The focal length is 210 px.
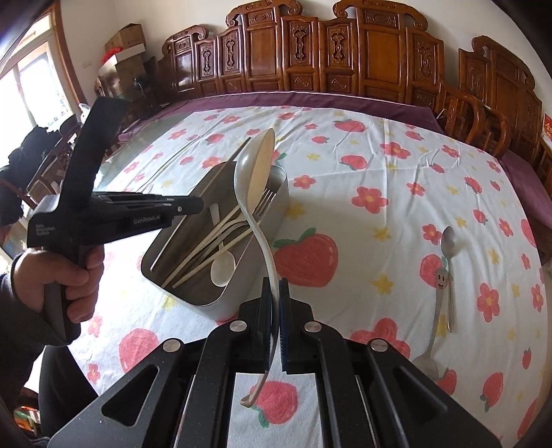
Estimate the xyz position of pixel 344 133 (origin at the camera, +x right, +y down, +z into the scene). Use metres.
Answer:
(0.158, -0.223, 0.426)

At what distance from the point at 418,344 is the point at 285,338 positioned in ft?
0.618

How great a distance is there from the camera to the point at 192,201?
0.213m

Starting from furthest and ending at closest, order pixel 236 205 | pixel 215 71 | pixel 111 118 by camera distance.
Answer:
pixel 215 71, pixel 236 205, pixel 111 118

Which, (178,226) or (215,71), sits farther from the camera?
(215,71)

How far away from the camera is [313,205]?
30.2 cm

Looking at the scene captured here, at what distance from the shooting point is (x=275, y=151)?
405mm

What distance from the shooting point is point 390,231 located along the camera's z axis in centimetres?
25.6

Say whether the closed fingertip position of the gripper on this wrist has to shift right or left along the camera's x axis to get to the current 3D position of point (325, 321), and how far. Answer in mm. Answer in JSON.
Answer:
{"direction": "right", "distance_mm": 52}

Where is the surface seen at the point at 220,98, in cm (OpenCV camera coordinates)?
(-34.7, -86.2, 114.1)

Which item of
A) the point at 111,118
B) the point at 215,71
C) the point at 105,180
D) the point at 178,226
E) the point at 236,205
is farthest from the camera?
the point at 215,71

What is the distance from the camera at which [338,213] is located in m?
0.287

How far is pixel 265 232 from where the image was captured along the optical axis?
0.244m

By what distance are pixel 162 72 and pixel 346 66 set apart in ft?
4.953

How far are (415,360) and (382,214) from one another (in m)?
0.200

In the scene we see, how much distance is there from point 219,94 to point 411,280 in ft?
5.201

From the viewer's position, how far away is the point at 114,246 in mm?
313

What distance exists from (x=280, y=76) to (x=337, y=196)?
1.136 metres

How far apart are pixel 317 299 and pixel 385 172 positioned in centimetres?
25.7

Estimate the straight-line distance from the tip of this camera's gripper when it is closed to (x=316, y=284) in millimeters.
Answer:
112

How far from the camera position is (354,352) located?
0.069m

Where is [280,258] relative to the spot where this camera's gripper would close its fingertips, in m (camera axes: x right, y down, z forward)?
(0.006, -0.005, 0.127)

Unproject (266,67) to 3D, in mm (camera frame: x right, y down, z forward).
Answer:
(-50, -1008, 1012)

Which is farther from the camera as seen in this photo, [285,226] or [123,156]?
[123,156]

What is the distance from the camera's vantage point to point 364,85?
0.866 metres

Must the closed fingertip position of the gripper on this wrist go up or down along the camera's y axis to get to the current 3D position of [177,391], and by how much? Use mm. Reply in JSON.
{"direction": "down", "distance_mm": 16}

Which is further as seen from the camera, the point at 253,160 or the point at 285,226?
the point at 285,226
